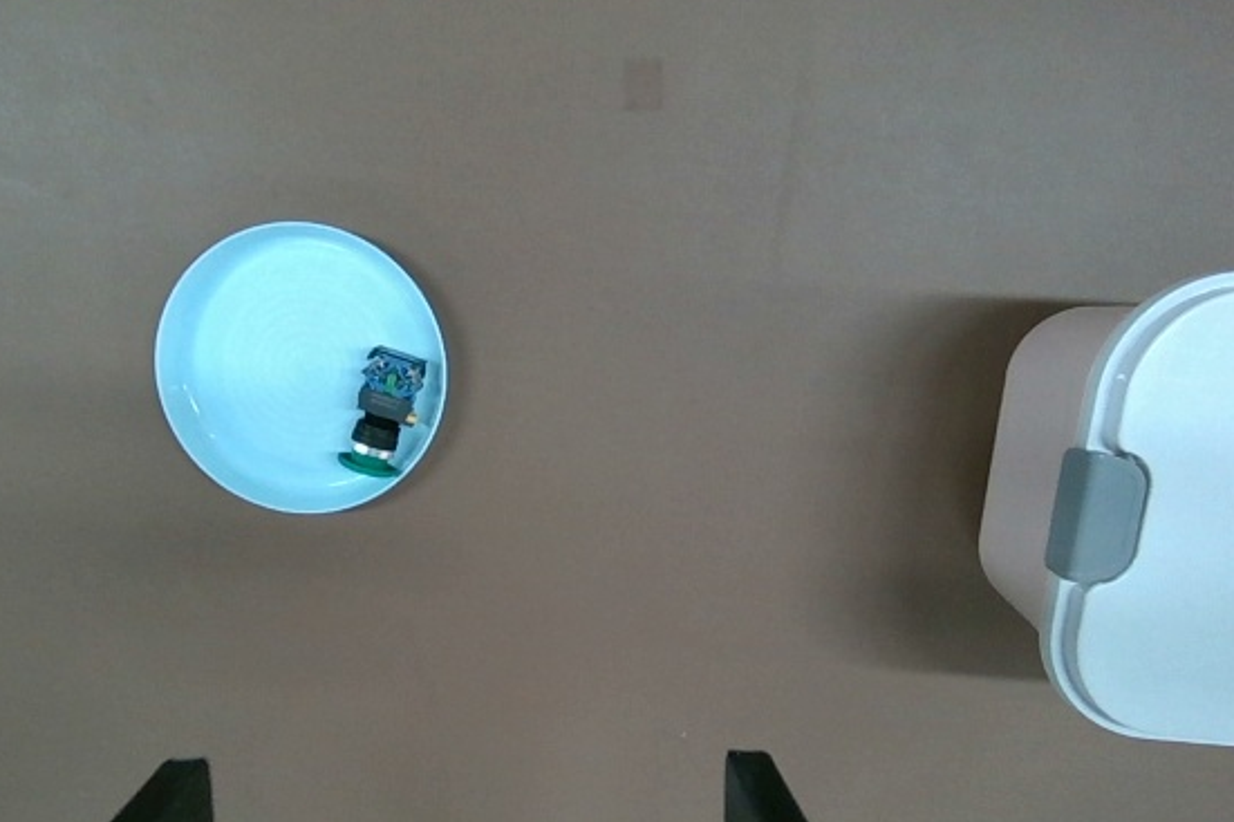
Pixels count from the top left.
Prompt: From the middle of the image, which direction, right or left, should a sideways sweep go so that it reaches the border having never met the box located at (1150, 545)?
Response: left

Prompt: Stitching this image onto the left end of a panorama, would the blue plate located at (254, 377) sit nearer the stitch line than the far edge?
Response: no

